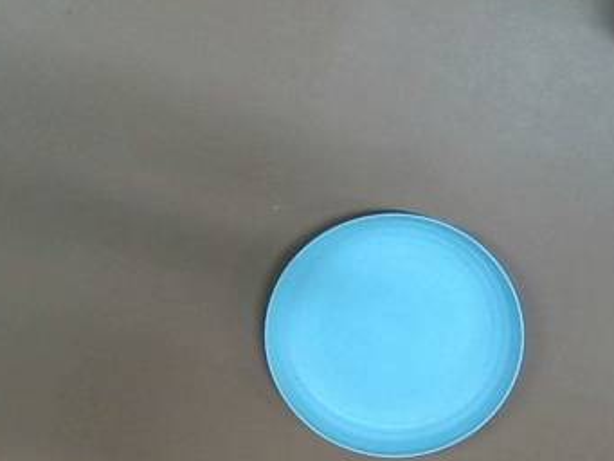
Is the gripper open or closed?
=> Can't tell; no gripper is clearly visible
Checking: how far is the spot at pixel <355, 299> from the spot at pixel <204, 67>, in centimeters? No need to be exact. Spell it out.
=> Twenty-one centimetres
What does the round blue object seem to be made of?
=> It seems to be made of plastic, though that's hard to confirm from the picture.
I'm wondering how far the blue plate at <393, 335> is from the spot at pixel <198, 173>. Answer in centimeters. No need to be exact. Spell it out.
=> Twenty centimetres
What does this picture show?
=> A round, light blue plate sits on a plain brownish-grey surface, with a small dark shape at the top right corner.
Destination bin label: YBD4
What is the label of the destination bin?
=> The destination bin's label is YBD4.
